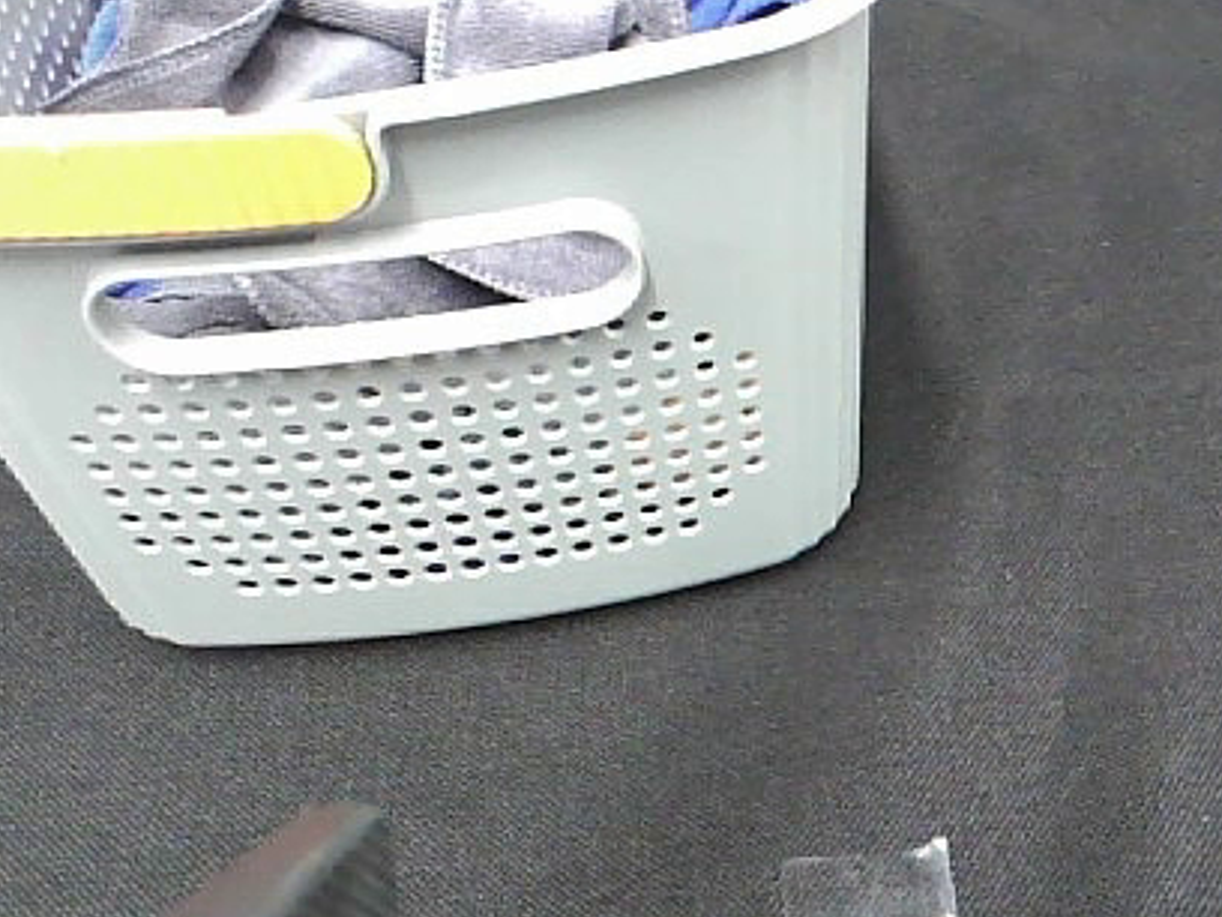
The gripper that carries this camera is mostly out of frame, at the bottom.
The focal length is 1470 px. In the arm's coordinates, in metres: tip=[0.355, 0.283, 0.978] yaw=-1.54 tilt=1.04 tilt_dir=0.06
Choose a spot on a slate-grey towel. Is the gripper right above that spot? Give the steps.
Slate-grey towel: at (360, 1)
Going straight down, the gripper lands: below the image
Gap right in the image ≈ -0.145 m
Gap up in the image ≈ 0.354 m
Image right, in the arm's axes = (cos(yaw), sin(yaw)) = (cos(-1.54), sin(-1.54)) = (0.031, -1.000)
Image up, in the arm's axes = (-sin(yaw), cos(yaw)) = (1.000, 0.031)
Move = gap right * image right + gap up * image up = -0.145 * (0.031, -1.000) + 0.354 * (1.000, 0.031) = (0.350, 0.156) m
New position = tip + move = (0.355, 0.283) + (0.350, 0.156) = (0.705, 0.439) m
Distance to move = sqrt(0.350^2 + 0.156^2) = 0.383 m
Lined up (within 0.02 m)? 0.383 >= 0.02, so no
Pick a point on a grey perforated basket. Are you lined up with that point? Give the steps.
Grey perforated basket: at (474, 439)
Going straight down, the gripper lands: below the image
Gap right in the image ≈ -0.093 m
Gap up in the image ≈ 0.198 m
Image right, in the arm's axes = (cos(yaw), sin(yaw)) = (cos(-1.54), sin(-1.54)) = (0.031, -1.000)
Image up, in the arm's axes = (-sin(yaw), cos(yaw)) = (1.000, 0.031)
Move = gap right * image right + gap up * image up = -0.093 * (0.031, -1.000) + 0.198 * (1.000, 0.031) = (0.195, 0.099) m
New position = tip + move = (0.355, 0.283) + (0.195, 0.099) = (0.550, 0.382) m
Distance to move = sqrt(0.195^2 + 0.099^2) = 0.219 m
Lined up (within 0.02 m)? 0.219 >= 0.02, so no
